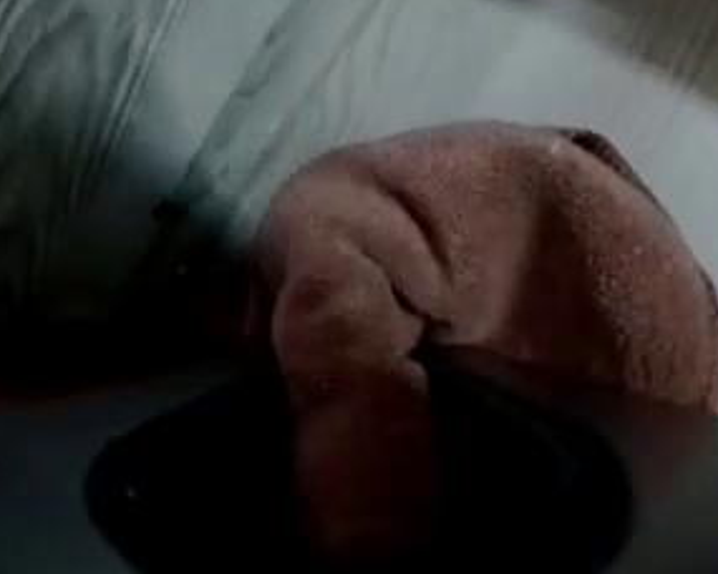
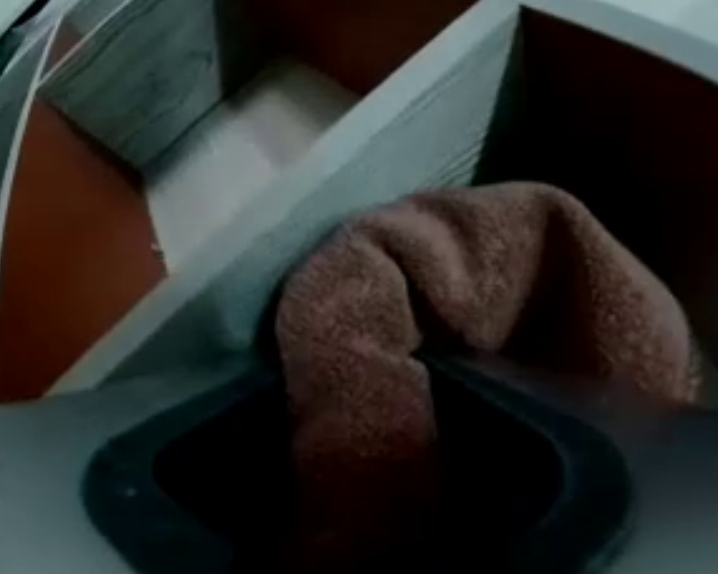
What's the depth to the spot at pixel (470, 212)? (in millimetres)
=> about 98 millimetres
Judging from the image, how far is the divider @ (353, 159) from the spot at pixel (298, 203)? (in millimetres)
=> about 16 millimetres
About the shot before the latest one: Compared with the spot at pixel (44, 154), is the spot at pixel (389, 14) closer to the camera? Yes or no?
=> no
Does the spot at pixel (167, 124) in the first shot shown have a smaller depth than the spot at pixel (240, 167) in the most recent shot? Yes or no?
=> yes
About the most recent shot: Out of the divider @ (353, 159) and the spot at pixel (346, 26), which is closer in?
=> the divider @ (353, 159)
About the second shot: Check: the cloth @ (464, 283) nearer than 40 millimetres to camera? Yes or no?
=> no
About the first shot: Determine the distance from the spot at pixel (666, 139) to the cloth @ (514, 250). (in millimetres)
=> about 50 millimetres
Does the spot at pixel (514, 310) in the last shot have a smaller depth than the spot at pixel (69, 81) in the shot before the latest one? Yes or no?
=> no
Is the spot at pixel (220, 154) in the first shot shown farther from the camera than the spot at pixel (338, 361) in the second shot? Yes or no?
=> yes
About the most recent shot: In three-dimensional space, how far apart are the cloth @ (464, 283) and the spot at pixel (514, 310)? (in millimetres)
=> about 17 millimetres
